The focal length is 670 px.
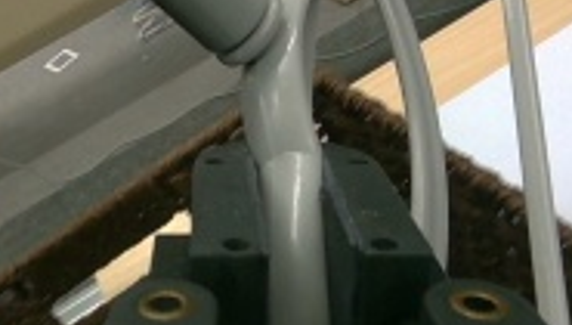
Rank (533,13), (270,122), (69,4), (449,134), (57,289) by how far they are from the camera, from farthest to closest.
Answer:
(69,4) > (533,13) > (449,134) > (57,289) > (270,122)

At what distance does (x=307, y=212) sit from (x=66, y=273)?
235 millimetres

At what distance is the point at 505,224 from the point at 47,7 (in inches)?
60.20

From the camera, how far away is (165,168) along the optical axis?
1.020ft

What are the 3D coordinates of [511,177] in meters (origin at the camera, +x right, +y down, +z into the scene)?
(0.132, 0.009, 0.410)

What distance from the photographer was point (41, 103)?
213.4 centimetres

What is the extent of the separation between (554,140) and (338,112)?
16.9 cm

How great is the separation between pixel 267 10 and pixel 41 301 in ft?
0.772

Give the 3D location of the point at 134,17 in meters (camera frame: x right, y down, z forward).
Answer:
(-0.551, -0.525, 2.379)

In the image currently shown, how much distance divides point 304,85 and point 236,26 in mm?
16

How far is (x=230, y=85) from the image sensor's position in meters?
1.874

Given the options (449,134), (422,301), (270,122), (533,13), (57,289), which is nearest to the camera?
(422,301)

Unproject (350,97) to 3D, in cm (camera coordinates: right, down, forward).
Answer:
(2.8, -2.9, 30.6)

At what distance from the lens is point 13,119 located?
2123mm

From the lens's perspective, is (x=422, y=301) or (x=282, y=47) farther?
(x=282, y=47)

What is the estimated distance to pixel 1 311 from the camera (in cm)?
29.2

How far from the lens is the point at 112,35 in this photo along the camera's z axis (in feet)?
7.633

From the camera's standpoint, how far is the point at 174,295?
74 millimetres

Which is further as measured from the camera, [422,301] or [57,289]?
[57,289]

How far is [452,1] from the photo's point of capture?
1.797 meters

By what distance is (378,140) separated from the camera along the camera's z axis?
30.4 centimetres
